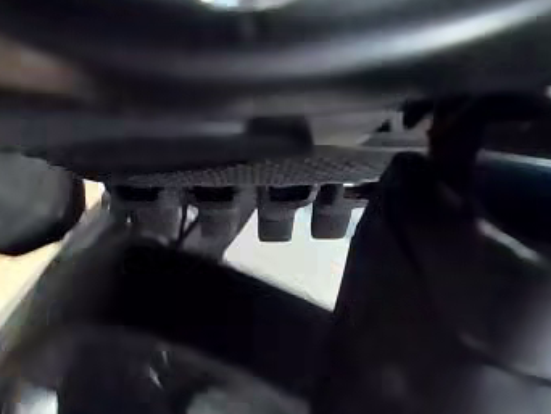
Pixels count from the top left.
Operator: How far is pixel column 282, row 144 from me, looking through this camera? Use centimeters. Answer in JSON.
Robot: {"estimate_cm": 6.7}
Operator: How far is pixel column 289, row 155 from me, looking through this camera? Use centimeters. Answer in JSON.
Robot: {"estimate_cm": 7.3}
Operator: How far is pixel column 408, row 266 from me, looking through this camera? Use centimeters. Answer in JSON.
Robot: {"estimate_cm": 5.4}
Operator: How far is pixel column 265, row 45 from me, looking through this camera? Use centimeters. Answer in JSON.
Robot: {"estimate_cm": 4.6}
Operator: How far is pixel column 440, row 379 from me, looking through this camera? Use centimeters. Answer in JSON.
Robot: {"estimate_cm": 5.0}
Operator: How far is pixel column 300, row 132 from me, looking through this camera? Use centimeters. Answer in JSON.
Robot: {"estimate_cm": 6.3}
